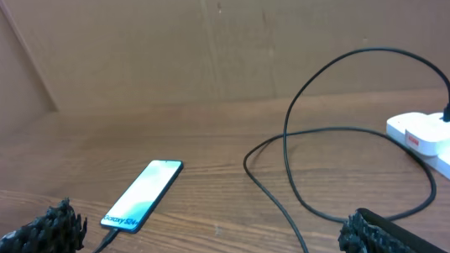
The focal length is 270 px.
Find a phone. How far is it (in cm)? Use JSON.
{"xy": [129, 213], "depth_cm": 42.4}
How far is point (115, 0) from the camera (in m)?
0.703
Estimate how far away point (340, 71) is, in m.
0.588
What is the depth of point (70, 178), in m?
0.580
